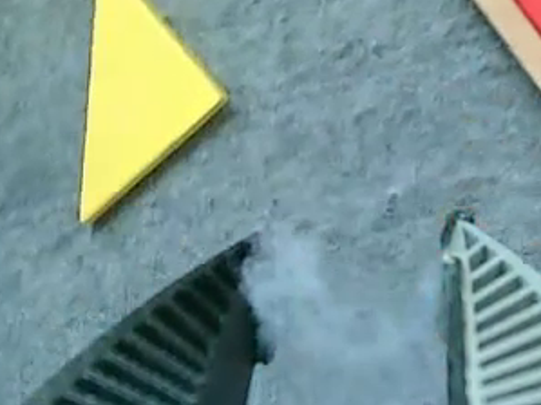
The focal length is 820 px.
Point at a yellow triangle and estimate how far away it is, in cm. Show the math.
Location: (142, 87)
Edge pixels: (90, 90), (227, 100)
Size in pixels = sqrt((227 - 90)^2 + (100 - 90)^2) = 137 px
Real size ≈ 4.9 cm
Distance = focal length * real size / size in pixels = 820 * 4.9 / 137 = 29.3 cm
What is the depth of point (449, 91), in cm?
26.3
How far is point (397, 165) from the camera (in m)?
0.265
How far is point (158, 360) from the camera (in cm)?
10.3
